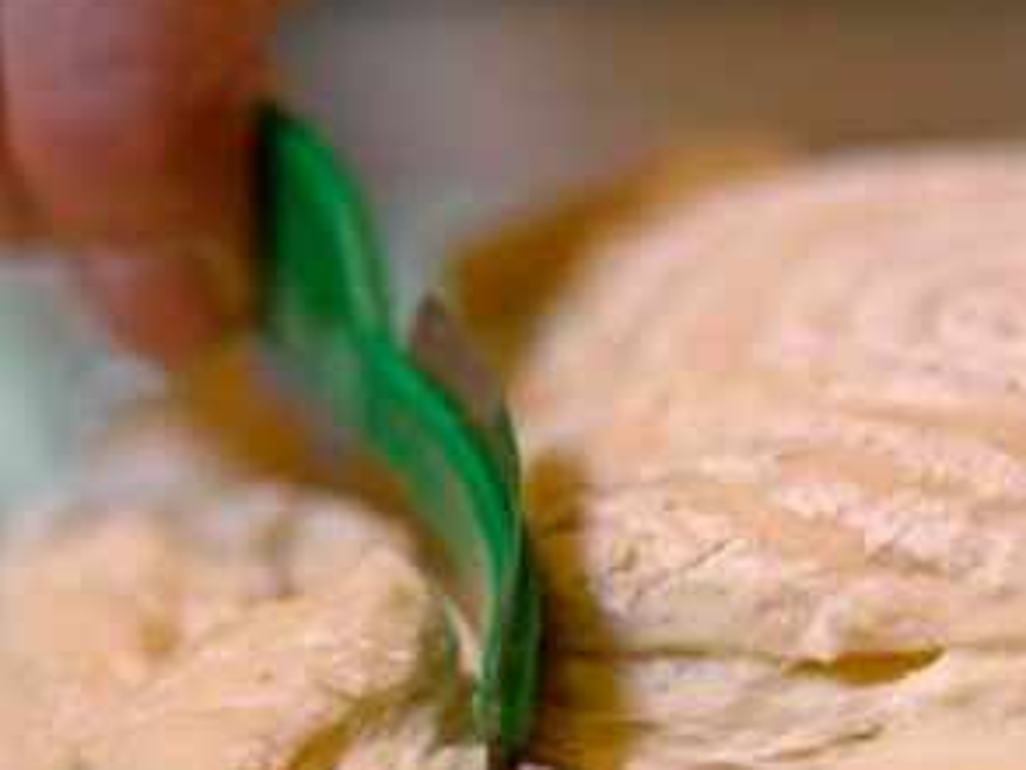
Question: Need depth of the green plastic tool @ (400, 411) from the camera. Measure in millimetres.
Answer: About 399 mm.

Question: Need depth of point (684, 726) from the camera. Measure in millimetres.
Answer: About 366 mm.

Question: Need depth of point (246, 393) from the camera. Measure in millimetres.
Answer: About 455 mm.

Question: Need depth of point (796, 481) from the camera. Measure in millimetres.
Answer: About 372 mm.

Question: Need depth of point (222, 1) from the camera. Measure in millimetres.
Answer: About 415 mm.

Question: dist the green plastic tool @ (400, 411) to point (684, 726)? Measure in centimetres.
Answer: About 5.3 cm.

